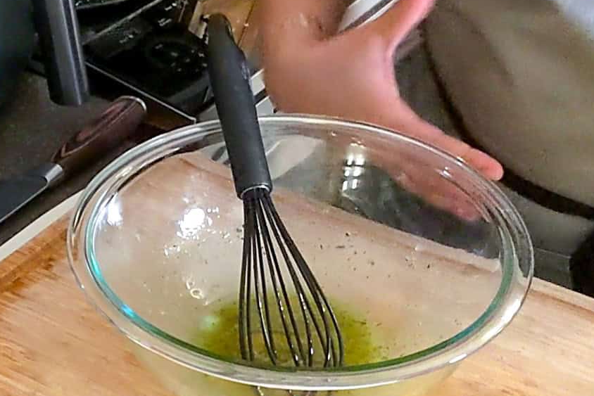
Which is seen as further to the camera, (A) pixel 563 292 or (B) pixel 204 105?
(B) pixel 204 105

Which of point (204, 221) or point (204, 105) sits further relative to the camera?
point (204, 105)

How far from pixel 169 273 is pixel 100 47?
0.35 meters

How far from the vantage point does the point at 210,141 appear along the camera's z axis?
2.11 feet

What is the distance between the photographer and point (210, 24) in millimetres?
572

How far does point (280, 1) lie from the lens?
0.74 meters

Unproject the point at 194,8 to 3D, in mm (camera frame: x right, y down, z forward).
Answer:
(-94, -173, 982)

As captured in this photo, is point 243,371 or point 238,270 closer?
point 243,371

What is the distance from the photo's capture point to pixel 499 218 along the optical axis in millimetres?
577

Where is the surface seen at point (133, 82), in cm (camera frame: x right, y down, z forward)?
(-13, -9, 84)

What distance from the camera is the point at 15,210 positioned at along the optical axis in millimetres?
665

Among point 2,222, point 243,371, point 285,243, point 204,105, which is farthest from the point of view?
point 204,105

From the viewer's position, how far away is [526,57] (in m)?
0.70

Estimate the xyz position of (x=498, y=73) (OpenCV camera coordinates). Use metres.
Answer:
(0.14, -0.08, 0.72)

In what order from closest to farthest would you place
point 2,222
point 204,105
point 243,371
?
point 243,371 → point 2,222 → point 204,105

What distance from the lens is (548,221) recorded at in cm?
74

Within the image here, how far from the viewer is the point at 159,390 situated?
0.54m

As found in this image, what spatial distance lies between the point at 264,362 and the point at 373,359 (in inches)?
3.2

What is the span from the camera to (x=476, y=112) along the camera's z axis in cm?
75

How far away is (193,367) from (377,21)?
0.28m

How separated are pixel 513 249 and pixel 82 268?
0.72 ft

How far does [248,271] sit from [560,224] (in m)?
0.27

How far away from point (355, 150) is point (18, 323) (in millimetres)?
219
